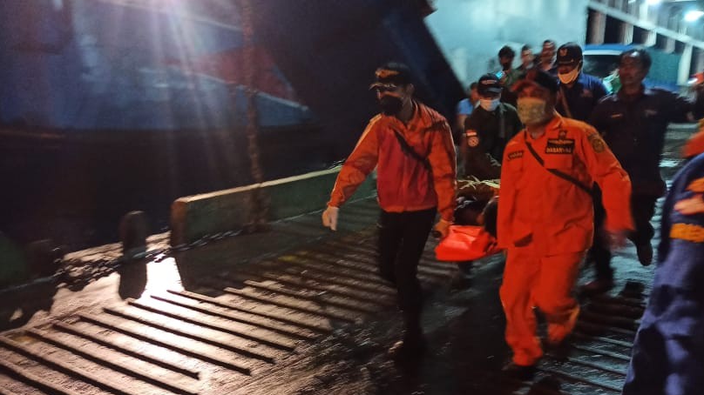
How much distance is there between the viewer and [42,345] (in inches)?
195

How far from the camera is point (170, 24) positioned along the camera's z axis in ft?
51.8

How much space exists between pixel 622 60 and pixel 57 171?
13.1m

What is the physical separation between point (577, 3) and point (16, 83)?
17.1 metres

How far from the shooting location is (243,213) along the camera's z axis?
8408 millimetres

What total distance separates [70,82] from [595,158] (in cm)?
1329

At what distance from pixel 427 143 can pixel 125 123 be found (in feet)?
41.8

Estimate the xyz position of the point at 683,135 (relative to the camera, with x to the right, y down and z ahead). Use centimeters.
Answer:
(890, -167, 1732)

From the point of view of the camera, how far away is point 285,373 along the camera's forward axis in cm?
439

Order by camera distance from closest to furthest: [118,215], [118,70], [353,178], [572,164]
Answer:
[572,164] < [353,178] < [118,215] < [118,70]

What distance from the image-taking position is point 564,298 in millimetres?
4007

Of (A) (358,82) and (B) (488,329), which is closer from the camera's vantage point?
(B) (488,329)

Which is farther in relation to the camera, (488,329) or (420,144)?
(488,329)

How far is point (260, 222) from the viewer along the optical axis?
841cm

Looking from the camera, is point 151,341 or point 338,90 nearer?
point 151,341

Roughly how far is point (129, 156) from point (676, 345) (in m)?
15.9

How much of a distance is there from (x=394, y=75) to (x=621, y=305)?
291cm

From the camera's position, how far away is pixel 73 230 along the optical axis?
10.5 metres

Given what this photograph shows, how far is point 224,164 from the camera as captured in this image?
663 inches

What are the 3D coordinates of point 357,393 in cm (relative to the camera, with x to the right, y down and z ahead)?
(4, 125, 406)

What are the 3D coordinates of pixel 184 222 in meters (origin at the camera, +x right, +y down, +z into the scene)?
(-2.01, 0.30, 7.79)

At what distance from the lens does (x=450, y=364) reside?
4.44 meters

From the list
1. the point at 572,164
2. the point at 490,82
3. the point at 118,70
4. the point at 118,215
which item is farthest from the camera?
the point at 118,70
